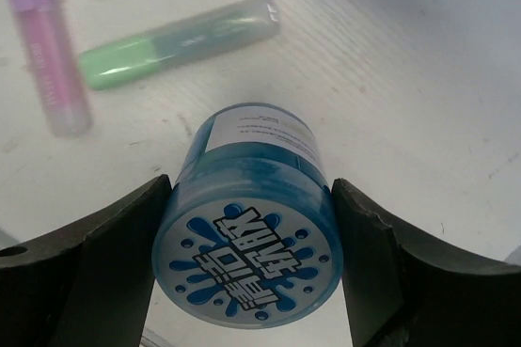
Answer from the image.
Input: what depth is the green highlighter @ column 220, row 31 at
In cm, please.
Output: Around 21.2 centimeters.
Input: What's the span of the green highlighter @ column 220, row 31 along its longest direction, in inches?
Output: Around 4.7 inches.
